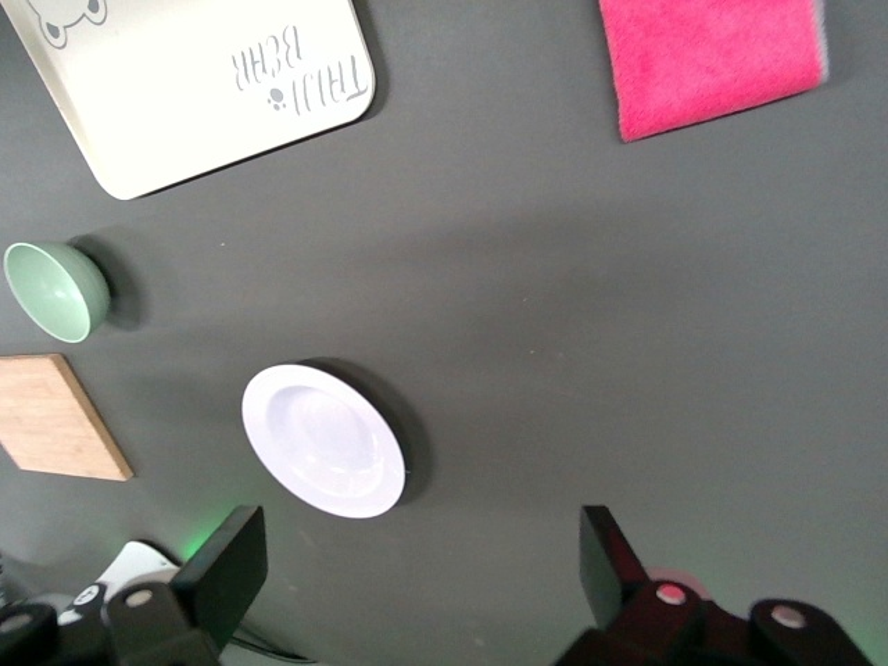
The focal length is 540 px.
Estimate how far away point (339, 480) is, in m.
0.673
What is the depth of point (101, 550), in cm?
112.4
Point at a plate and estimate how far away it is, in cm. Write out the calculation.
Location: (322, 440)
Opposite edges: (257, 375), (389, 507)
Size in the image = sqrt((389 - 257)**2 + (507 - 375)**2) = 187 px
Real size ~ 21.9 cm
Distance from the camera = focal length * real size / size in the image = 540 * 21.9 / 187 = 63.2 cm
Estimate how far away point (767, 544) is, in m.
0.499
